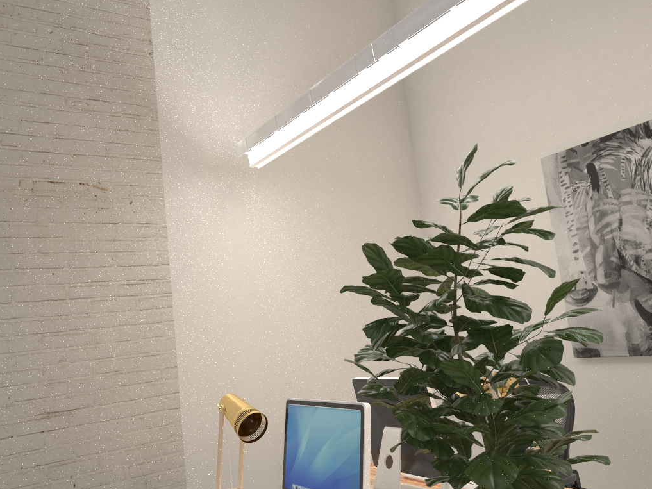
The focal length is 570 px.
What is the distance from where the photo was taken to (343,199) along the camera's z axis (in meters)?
3.89

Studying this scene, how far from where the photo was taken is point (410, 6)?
438cm

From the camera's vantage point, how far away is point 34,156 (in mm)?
2828

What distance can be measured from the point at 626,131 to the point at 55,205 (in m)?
2.96

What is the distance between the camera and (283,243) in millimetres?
3551

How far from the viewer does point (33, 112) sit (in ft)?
9.39

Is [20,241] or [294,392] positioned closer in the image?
[20,241]

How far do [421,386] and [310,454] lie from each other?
92 centimetres

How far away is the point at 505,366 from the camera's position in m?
1.15

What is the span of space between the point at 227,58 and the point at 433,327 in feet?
9.37

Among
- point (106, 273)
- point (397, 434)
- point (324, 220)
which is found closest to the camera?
point (397, 434)

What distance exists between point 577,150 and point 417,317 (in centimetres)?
254

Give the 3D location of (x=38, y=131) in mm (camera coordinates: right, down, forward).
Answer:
(-1443, -569, 2858)

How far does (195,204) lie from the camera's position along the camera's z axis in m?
3.26

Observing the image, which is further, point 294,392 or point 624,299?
point 294,392

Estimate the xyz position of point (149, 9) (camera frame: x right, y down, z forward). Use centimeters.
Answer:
(-103, -137, 333)

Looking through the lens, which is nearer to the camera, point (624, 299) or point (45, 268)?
point (45, 268)

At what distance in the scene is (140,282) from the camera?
3.01 metres

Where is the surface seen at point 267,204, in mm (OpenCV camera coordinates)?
(-363, -251, 3541)

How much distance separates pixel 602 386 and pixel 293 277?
188 centimetres

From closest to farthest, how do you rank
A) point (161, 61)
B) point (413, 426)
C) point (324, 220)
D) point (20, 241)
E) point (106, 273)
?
point (413, 426) → point (20, 241) → point (106, 273) → point (161, 61) → point (324, 220)

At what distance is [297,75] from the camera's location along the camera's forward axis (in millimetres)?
3860

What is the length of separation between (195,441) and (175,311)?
701 millimetres
